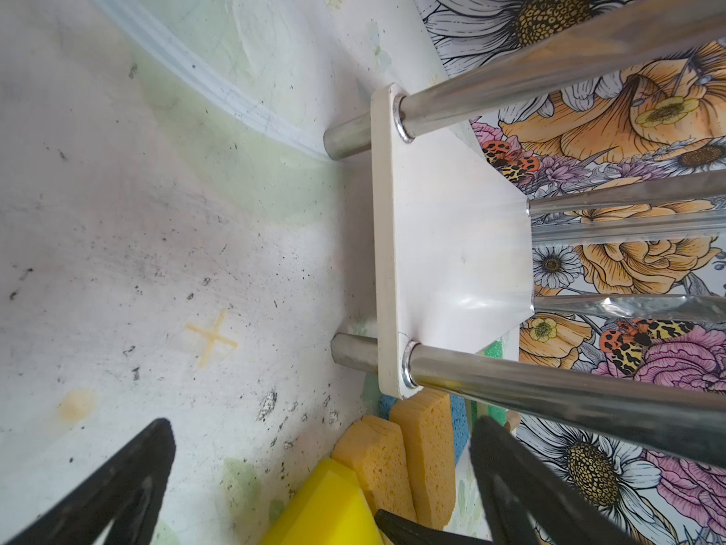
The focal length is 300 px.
Depth of the spot at pixel column 442, row 183 from the viewer? (in centimeters)
=> 26.7 cm
Depth of the spot at pixel column 262, row 347 from the viewer? (in centimeters)
=> 19.2 cm
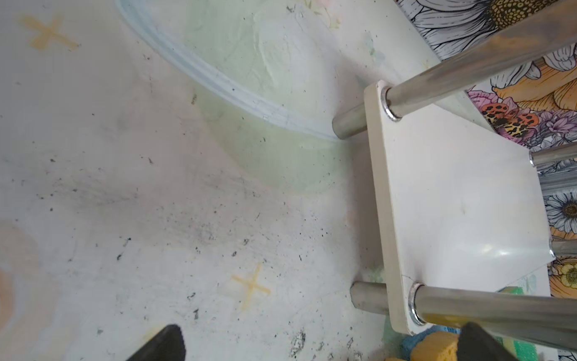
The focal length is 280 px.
Depth of the spot at pixel column 366, row 235 from the viewer? (in centimeters)
=> 28.6 cm
Depth of the spot at pixel column 72, row 270 from the viewer? (in centimeters)
=> 16.0 cm
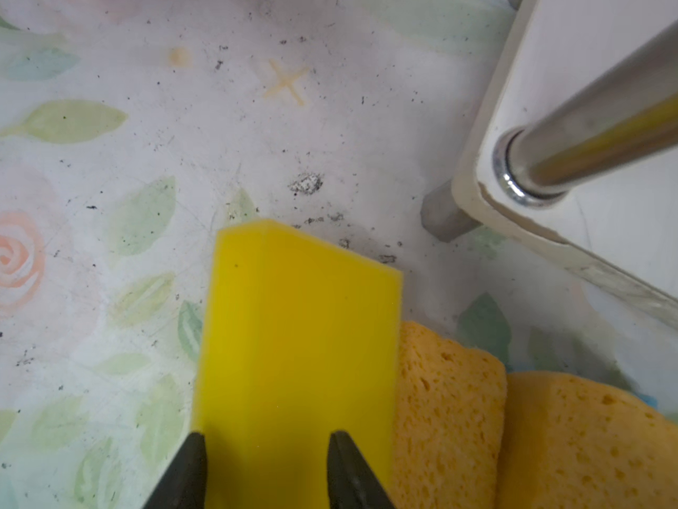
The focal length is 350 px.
Depth of the spot at pixel column 554, row 396 from the viewer? (in centimeters)
=> 16.2 cm
Depth of the spot at pixel column 121, row 333 from the viewer? (in centimeters)
=> 15.7 cm
